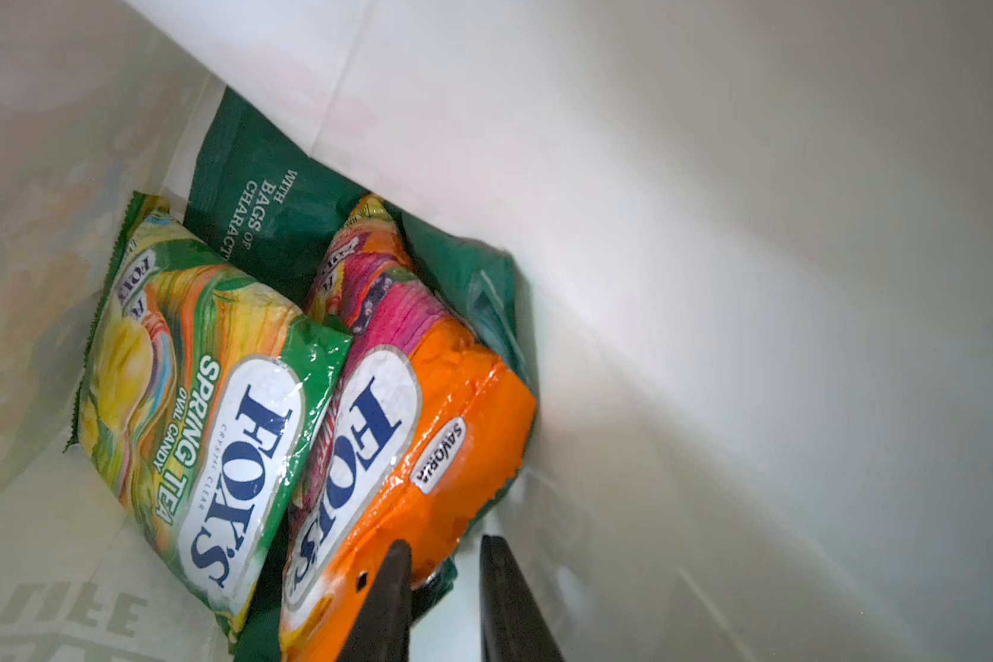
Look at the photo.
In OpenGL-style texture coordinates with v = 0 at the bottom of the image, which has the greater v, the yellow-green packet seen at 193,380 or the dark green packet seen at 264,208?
the dark green packet

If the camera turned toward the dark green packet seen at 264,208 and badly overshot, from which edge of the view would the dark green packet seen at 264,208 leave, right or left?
right

